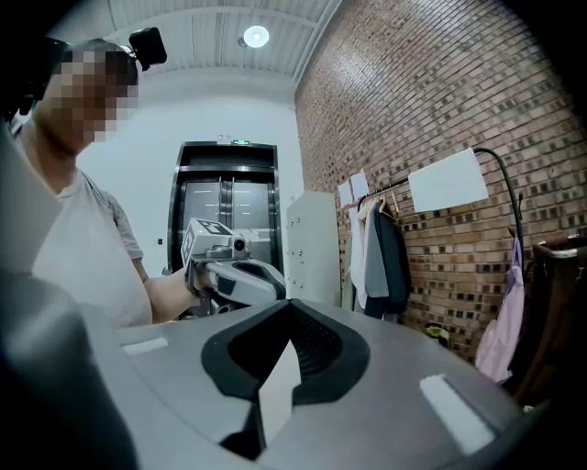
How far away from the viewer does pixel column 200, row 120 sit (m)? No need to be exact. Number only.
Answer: 2.2
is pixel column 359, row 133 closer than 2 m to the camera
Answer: Yes
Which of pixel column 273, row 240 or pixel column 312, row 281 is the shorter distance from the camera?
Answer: pixel column 312, row 281
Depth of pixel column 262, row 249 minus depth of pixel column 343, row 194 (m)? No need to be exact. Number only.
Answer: 1.0
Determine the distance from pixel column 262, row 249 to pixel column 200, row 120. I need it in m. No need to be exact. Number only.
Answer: 3.2
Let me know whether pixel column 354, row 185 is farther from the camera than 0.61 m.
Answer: Yes
